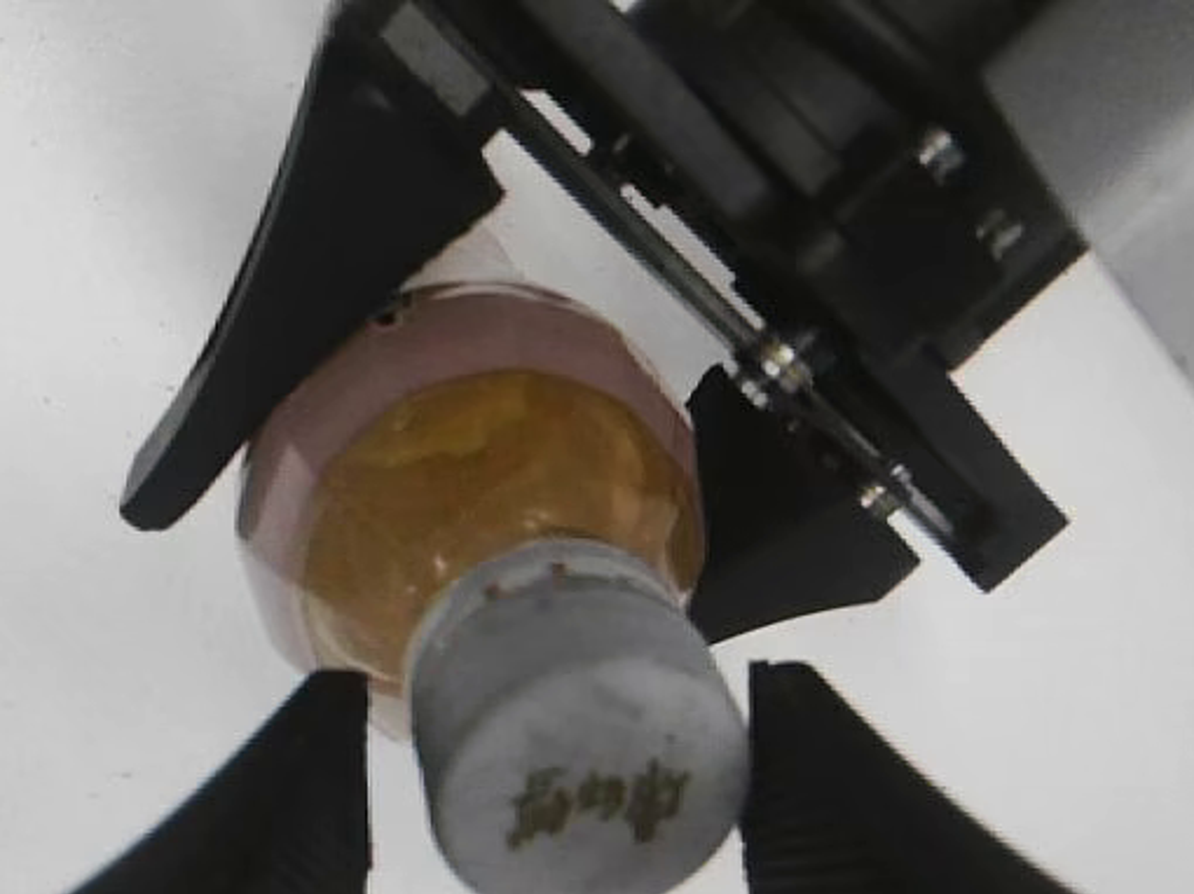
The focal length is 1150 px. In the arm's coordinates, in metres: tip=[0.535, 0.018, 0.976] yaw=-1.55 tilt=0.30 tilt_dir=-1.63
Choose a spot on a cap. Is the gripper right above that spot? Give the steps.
Cap: pixel (565, 761)
Going straight down, the gripper lands at: (566, 760)
Offset right in the picture ≈ -0.006 m
Offset up in the picture ≈ 0.013 m
Picture right, in the arm's axes = (cos(yaw), sin(yaw)) = (cos(-1.55), sin(-1.55)) = (0.021, -1.000)
Picture up, in the arm's axes = (-sin(yaw), cos(yaw)) = (1.000, 0.021)
Move = offset right · picture right + offset up · picture up = -0.006 · (0.021, -1.000) + 0.013 · (1.000, 0.021) = (0.013, 0.006) m
Goal = tip + move = (0.535, 0.018) + (0.013, 0.006) = (0.548, 0.024) m
Distance to move = √(0.013² + 0.006²) = 0.014 m
Lined up (within 0.02 m)? 0.014 < 0.02, so yes
